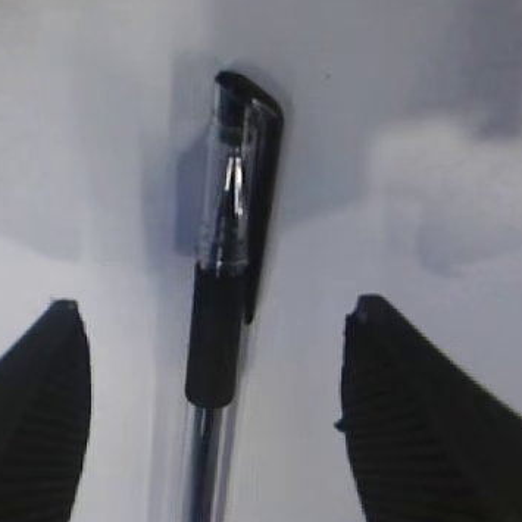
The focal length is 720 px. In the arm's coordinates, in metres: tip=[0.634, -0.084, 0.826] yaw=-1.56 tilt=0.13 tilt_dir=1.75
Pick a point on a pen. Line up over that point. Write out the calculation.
Pen: pixel (230, 241)
Going straight down, the gripper lands at: (221, 258)
Error right in the picture ≈ 0.001 m
Error up in the picture ≈ 0.003 m
Picture right, in the arm's axes = (cos(yaw), sin(yaw)) = (cos(-1.56), sin(-1.56)) = (0.011, -1.000)
Picture up, in the arm's axes = (-sin(yaw), cos(yaw)) = (1.000, 0.011)
Move = error right × picture right + error up × picture up = 0.001 × (0.011, -1.000) + 0.003 × (1.000, 0.011) = (0.003, -0.001) m
Goal = tip + move = (0.634, -0.084) + (0.003, -0.001) = (0.637, -0.085) m
Distance to move = √(0.003² + (-0.001)²) = 0.003 m
Lined up before the move (within 0.02 m)? 0.003 < 0.02, so yes
